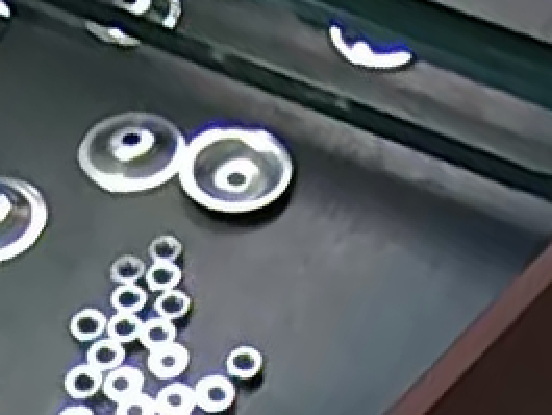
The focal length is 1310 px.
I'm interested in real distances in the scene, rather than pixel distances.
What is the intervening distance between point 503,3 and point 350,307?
0.524 ft

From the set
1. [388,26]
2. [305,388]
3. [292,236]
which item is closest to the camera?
[305,388]

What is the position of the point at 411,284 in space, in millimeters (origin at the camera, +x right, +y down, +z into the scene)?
(40, 23, 390)

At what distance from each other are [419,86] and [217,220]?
0.090 metres

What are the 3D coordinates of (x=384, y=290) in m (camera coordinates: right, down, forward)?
(0.032, 0.025, 0.386)

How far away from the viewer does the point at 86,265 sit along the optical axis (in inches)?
15.32

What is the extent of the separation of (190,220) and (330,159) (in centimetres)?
5.3

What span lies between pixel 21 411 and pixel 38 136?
4.21 inches

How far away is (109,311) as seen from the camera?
0.376 metres

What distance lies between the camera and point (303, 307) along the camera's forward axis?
38.0 cm

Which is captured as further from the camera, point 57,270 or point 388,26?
point 388,26

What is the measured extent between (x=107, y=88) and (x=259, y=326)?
11.6 centimetres

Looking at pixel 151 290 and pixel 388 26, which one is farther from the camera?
pixel 388 26

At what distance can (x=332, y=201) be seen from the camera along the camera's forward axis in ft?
1.346

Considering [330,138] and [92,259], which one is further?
[330,138]

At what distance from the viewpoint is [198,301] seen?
381 mm

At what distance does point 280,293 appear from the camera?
1.262 feet

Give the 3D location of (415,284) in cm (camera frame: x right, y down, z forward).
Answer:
(4.2, 2.3, 39.0)

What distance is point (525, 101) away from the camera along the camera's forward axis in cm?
42.6

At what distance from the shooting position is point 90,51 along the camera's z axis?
45.9cm

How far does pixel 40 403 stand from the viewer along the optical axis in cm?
35.8

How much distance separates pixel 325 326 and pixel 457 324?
39mm

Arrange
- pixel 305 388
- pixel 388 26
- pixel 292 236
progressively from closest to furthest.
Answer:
pixel 305 388 → pixel 292 236 → pixel 388 26
